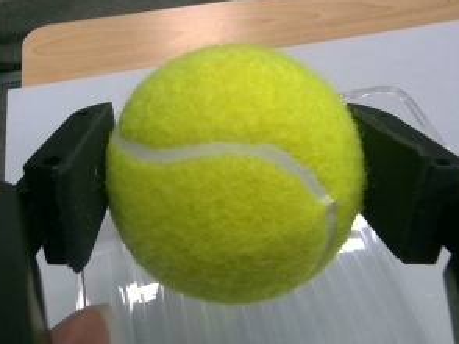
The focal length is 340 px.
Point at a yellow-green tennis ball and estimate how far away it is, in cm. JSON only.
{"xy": [236, 174], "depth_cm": 7.4}
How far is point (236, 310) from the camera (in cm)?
18.1
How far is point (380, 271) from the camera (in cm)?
19.4
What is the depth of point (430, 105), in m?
0.262
